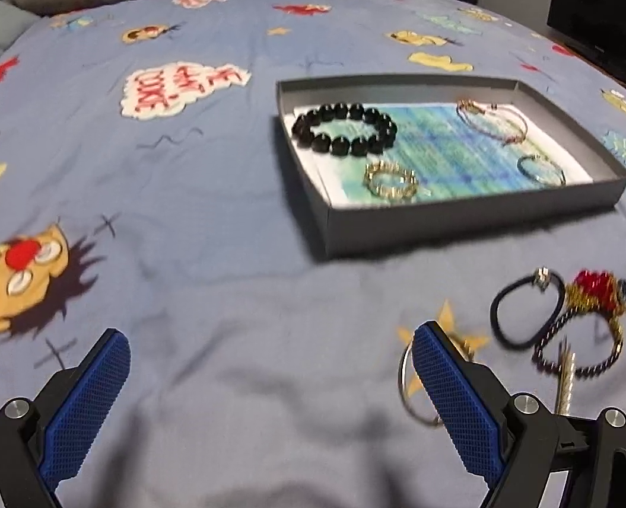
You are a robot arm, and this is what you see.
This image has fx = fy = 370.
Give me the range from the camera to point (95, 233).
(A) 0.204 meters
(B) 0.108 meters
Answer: (A) 0.204 meters
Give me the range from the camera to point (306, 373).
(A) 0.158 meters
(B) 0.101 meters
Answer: (A) 0.158 meters
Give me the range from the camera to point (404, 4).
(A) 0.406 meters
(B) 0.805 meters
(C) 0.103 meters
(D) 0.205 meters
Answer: (B) 0.805 meters
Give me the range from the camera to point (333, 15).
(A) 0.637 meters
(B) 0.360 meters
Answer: (A) 0.637 meters
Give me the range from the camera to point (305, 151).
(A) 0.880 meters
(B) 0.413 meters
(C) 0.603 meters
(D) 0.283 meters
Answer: (D) 0.283 meters
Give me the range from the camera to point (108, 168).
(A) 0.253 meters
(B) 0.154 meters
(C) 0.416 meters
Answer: (A) 0.253 meters
